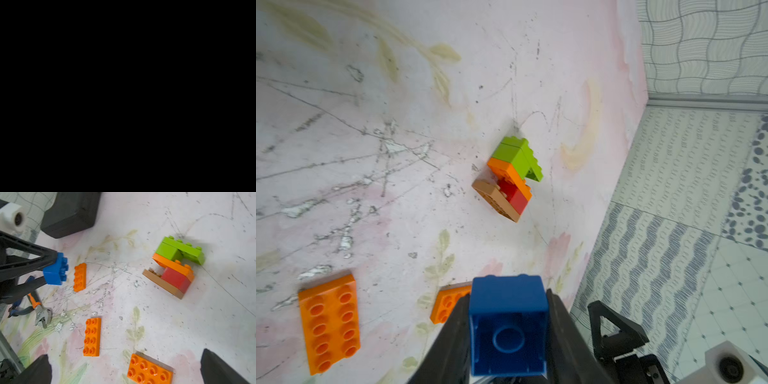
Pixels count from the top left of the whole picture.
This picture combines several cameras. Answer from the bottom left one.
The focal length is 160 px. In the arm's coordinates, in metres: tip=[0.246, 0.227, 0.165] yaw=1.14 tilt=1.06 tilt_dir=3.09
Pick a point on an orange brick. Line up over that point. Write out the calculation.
Orange brick: pixel (150, 376)
Where the gripper would land: (189, 362)
Offset right in the picture ≈ -0.054 m
Offset up in the picture ≈ -0.017 m
Picture right, in the arm's axes = (cos(yaw), sin(yaw)) = (cos(1.14), sin(1.14)) = (0.418, 0.909)
Picture up, in the arm's axes = (-sin(yaw), cos(yaw)) = (-0.909, 0.418)
Move = offset right × picture right + offset up × picture up = -0.054 × (0.418, 0.909) + (-0.017) × (-0.909, 0.418) = (-0.007, -0.056) m
Goal = tip + move = (0.246, 0.227) + (-0.007, -0.056) = (0.239, 0.171) m
Length of the move = √((-0.007)² + (-0.056)²) = 0.056 m
Lined up already (within 0.02 m)? 0.056 ≥ 0.02, so no
